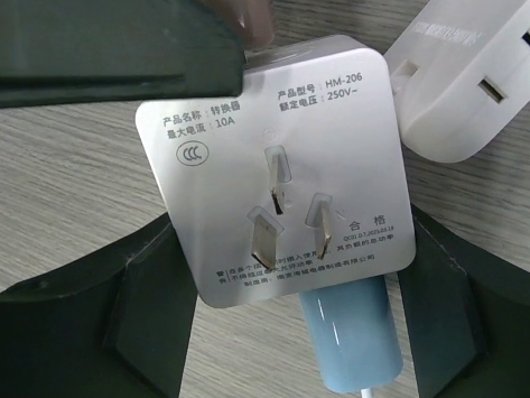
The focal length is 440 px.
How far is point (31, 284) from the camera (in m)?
0.077
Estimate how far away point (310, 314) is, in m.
0.131
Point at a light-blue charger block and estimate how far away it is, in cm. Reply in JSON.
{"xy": [347, 316], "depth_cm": 12.7}
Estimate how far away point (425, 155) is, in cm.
10.4
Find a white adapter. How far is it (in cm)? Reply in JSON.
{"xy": [522, 8], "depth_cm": 9.0}
